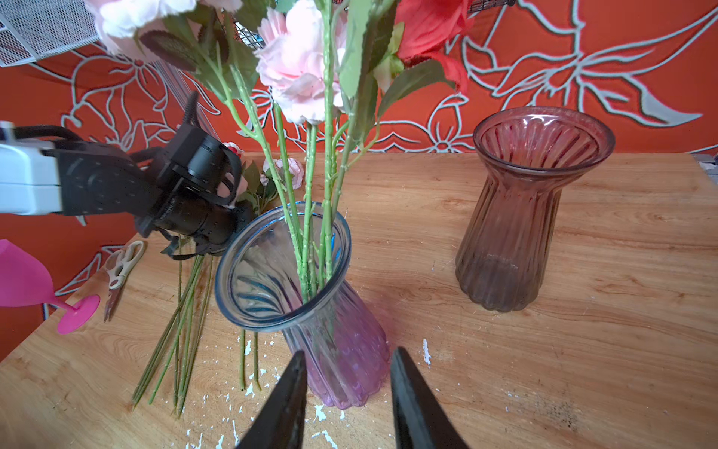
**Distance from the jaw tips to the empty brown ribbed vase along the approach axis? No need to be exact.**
Something like 154mm.

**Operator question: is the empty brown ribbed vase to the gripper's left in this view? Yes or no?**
No.

